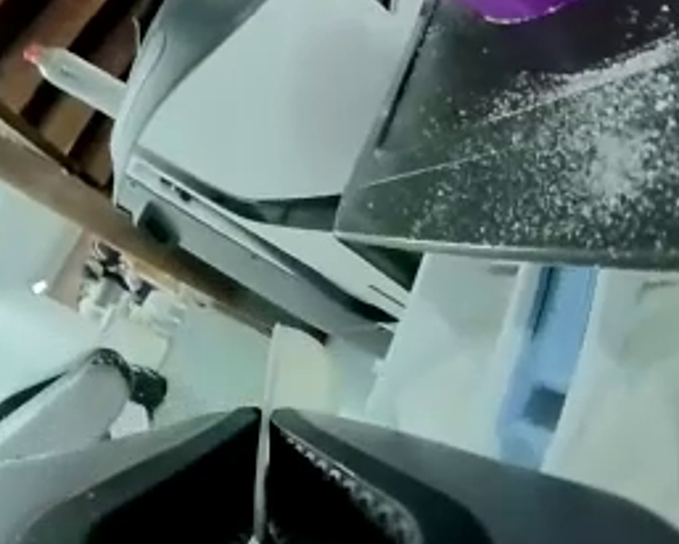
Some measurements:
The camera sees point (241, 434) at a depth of 10.2 centimeters.
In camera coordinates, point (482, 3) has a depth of 17.9 centimeters.
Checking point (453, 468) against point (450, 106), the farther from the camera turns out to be point (450, 106).
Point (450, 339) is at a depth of 20.8 centimeters.
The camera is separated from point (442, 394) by 19.4 centimeters.
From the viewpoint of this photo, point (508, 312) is 17.5 centimeters away.
